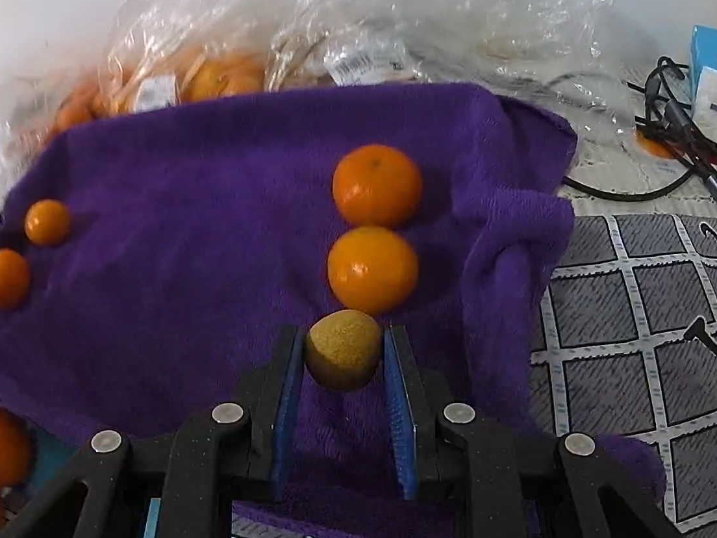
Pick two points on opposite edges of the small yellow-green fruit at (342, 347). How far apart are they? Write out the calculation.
Real span ≈ 2.4 cm
Opposite edges: (339, 391), (346, 309)
Span in pixels = sqrt((346 - 339)^2 + (391 - 309)^2) = 82 px
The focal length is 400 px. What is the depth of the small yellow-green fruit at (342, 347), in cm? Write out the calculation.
Distance = focal length * real span / span in pixels = 400 * 2.4 / 82 = 11.7 cm
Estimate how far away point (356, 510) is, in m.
0.084
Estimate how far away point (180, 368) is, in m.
0.154
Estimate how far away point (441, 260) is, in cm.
16.9
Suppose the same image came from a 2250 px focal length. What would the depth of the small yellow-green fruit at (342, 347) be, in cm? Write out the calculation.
Distance = focal length * real span / span in pixels = 2250 * 2.4 / 82 = 65.9 cm
